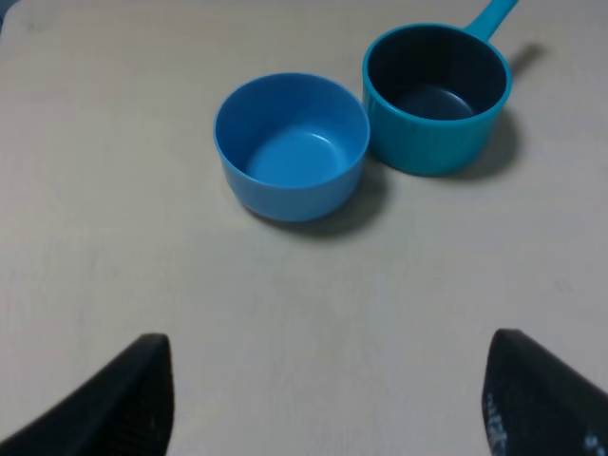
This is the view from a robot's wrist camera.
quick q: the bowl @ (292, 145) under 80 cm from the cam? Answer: Yes.
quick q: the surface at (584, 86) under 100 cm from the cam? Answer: Yes.
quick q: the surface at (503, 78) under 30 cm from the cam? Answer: No.
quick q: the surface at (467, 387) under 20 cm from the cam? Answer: No.
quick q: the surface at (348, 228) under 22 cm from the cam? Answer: No.
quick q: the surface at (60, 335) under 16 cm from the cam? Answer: No.
